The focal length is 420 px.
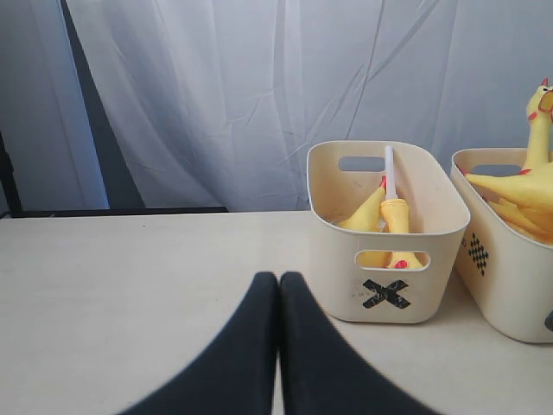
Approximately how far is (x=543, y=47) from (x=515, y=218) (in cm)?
35.3

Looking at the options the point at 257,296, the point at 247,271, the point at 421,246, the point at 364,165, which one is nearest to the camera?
the point at 257,296

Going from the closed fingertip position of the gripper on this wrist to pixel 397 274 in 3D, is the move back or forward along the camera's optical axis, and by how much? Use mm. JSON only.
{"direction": "forward", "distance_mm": 353}

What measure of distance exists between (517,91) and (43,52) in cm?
93.9

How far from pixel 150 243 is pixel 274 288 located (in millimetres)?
593

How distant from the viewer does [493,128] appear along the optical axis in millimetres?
813

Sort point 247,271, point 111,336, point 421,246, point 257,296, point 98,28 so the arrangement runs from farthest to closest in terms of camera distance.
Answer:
point 98,28 → point 247,271 → point 111,336 → point 421,246 → point 257,296

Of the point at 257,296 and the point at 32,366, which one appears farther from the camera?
the point at 32,366

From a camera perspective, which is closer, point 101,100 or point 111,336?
point 111,336

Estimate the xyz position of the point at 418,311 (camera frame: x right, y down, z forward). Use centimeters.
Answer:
(16.8, 14.4, 50.3)

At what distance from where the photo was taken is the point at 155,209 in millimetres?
1060

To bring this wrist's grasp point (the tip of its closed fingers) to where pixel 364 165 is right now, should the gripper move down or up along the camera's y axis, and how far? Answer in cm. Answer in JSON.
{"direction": "up", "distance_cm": 7.0}

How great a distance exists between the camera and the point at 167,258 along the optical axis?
24.81 inches

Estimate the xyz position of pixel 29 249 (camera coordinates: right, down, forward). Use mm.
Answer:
(-370, 91, 649)

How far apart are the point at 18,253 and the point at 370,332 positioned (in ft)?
1.70

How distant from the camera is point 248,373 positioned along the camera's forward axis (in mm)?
70

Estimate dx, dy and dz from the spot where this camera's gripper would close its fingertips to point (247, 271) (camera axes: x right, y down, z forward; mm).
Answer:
(-41, 85, 482)

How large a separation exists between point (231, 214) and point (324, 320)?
0.65m

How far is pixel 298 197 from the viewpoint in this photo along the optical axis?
0.91 metres

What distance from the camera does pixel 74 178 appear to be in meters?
1.08

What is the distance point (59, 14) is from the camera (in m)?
0.86

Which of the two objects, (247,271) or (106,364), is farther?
(247,271)

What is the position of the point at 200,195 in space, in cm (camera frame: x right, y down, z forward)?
(-18.1, 1.6, 103.3)

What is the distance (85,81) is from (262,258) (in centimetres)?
59.0

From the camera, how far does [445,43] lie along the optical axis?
2.388ft

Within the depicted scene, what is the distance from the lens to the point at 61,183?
1093 mm

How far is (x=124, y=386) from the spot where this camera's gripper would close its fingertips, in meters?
0.40
